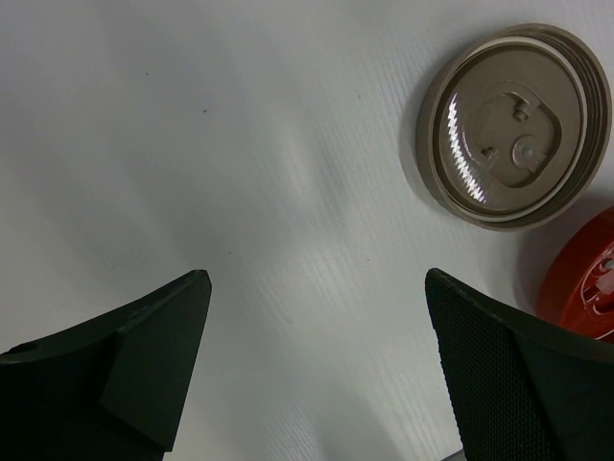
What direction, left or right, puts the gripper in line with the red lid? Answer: right
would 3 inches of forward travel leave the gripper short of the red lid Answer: no
